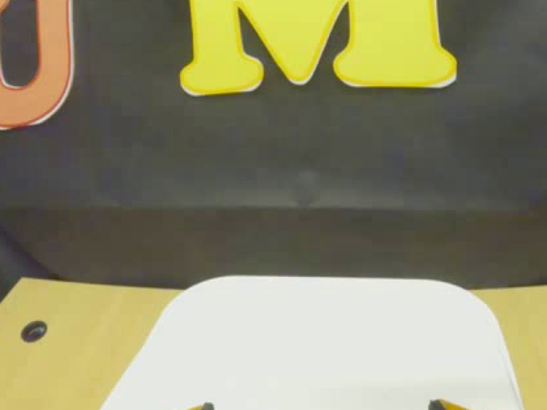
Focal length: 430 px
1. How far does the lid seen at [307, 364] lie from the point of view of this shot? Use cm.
20.1
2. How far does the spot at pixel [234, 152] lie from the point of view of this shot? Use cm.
56.1
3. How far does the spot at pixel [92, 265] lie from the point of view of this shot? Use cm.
71.8
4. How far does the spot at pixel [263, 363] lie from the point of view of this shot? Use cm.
20.5
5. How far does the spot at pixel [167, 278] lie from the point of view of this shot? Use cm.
69.7
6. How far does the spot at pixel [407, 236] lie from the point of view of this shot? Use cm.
56.2
